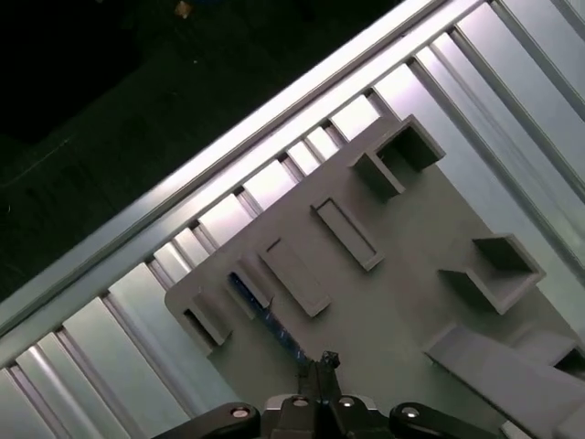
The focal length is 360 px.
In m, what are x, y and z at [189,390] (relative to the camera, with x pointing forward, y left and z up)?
(0.249, 0.070, -0.114)

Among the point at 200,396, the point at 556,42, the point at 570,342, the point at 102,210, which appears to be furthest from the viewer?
the point at 102,210

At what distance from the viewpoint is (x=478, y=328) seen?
0.250 m

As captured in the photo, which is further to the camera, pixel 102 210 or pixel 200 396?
pixel 102 210

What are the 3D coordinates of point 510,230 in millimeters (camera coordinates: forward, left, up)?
(259, -158, -4)

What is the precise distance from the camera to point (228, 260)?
0.249 metres

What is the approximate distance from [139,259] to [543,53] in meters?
0.333

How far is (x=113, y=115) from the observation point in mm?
1067

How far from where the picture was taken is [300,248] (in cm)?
25.0

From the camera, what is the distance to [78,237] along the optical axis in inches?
41.40

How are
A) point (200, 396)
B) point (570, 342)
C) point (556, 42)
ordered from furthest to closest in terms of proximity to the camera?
point (556, 42)
point (200, 396)
point (570, 342)

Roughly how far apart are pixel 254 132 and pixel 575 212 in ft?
0.792

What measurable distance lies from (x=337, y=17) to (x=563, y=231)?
3.436 ft

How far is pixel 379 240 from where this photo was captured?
25.1 centimetres

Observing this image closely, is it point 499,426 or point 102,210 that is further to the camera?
point 102,210

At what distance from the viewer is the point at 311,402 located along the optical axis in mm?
123

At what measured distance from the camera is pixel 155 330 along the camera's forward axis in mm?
251

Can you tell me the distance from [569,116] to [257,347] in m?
0.282

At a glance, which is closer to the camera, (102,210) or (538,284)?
(538,284)

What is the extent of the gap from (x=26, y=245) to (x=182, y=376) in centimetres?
106.5

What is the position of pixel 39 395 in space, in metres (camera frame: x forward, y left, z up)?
(0.247, 0.174, -0.118)

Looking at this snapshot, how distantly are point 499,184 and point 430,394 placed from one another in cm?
15.7

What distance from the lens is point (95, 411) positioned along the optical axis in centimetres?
24.7
